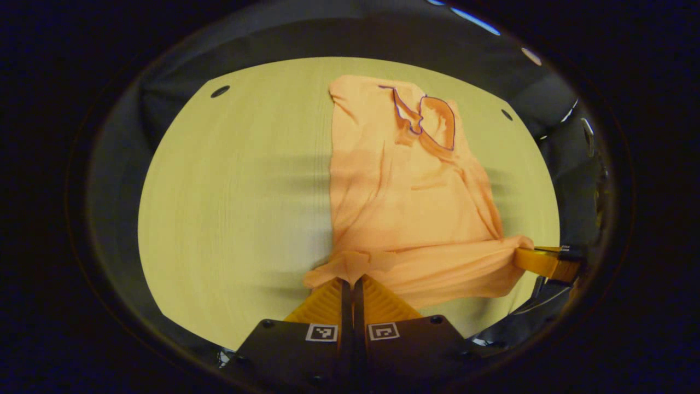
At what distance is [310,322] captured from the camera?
75 millimetres

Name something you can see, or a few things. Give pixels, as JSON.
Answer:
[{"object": "pale wooden table", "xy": [235, 191]}, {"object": "orange shirt", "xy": [404, 191]}]
